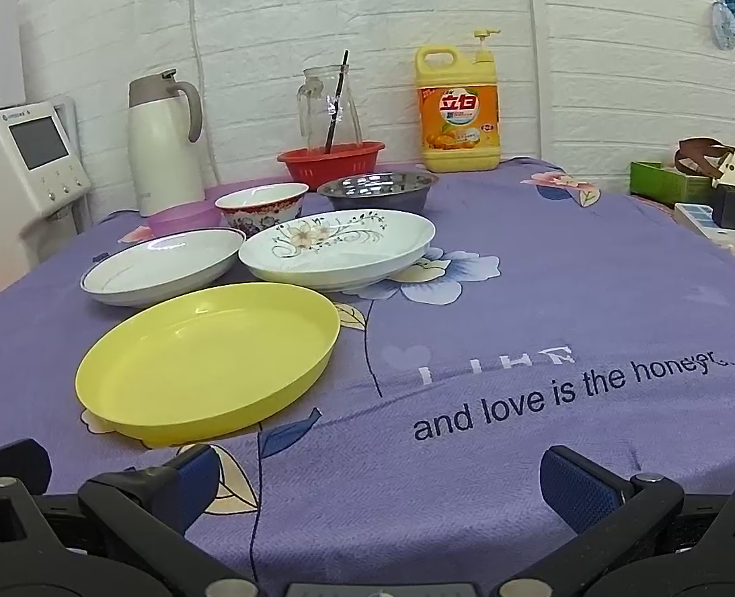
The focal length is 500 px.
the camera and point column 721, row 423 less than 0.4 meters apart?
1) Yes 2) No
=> 1
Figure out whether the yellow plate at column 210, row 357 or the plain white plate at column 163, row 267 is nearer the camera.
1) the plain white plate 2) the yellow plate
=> 2
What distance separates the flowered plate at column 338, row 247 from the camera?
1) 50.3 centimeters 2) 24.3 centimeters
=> 1
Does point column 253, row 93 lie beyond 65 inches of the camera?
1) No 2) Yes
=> 1
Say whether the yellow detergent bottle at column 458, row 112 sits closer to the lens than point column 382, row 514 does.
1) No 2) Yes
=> 1
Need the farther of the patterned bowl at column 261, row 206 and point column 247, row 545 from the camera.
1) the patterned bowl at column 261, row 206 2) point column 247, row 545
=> 1
